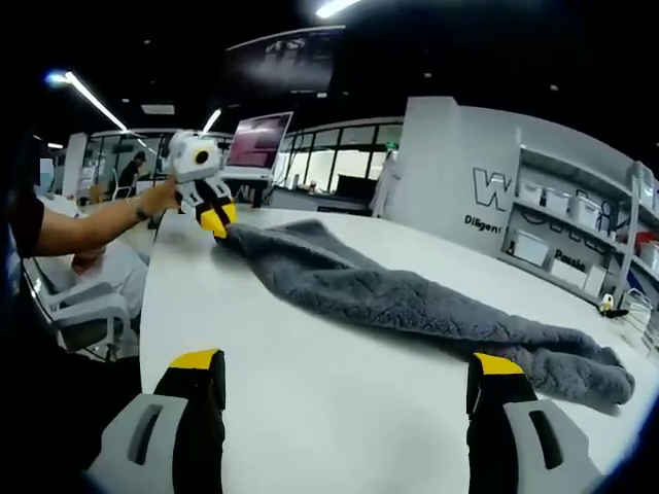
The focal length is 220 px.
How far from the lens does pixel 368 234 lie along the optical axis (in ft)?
2.38

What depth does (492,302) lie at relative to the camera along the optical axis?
335 millimetres

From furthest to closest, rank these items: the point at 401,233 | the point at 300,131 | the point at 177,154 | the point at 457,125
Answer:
the point at 300,131, the point at 457,125, the point at 401,233, the point at 177,154

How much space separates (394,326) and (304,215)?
731 mm

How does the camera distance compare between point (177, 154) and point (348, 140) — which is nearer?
point (177, 154)

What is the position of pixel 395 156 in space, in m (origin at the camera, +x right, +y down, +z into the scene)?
(0.774, -1.466, 2.880)

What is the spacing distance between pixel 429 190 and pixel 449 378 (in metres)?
2.95

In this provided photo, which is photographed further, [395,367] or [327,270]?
[327,270]

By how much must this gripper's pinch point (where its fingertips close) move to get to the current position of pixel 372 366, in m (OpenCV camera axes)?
(0.012, 0.031, 0.028)

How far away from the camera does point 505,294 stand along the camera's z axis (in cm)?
39.2

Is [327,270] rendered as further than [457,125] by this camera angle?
No

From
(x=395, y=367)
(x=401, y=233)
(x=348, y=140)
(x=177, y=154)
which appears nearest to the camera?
(x=395, y=367)

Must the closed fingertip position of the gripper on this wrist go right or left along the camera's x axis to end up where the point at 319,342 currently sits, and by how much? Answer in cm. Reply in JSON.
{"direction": "left", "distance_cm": 3.1}

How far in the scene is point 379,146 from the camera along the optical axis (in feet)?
12.85

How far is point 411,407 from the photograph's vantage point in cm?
11.9

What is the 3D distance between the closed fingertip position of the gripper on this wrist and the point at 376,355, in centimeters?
5.3

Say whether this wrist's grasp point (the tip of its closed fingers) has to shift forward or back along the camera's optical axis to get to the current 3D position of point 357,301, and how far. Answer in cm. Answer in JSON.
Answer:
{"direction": "forward", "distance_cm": 8.0}

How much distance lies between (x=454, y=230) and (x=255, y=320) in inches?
112.75

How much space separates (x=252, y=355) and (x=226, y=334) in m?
0.03

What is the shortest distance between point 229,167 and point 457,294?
0.94 m

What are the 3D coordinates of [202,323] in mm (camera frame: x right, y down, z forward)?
(-120, 57, 153)

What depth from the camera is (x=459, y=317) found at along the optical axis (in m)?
0.17

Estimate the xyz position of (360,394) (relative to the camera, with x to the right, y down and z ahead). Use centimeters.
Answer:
(1.2, 9.2, 12.6)

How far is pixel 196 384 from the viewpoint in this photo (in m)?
0.06

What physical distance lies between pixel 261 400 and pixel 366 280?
0.491ft

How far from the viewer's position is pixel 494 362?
7.4 cm

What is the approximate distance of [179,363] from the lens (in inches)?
2.63
